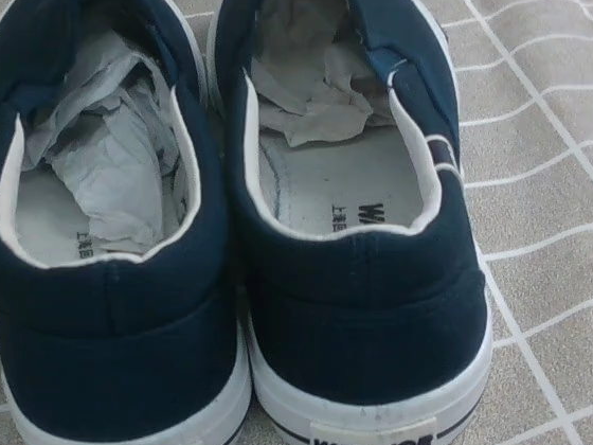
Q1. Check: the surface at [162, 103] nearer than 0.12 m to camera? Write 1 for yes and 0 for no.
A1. 0

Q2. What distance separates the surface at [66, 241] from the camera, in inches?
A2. Approximately 11.0 in.

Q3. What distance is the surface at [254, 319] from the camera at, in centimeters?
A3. Approximately 26.0 cm.

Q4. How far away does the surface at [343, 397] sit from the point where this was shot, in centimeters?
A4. Approximately 24.4 cm.

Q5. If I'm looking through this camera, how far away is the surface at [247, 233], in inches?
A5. Approximately 9.5 in.

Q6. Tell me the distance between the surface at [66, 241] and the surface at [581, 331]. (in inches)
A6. Approximately 6.2 in.

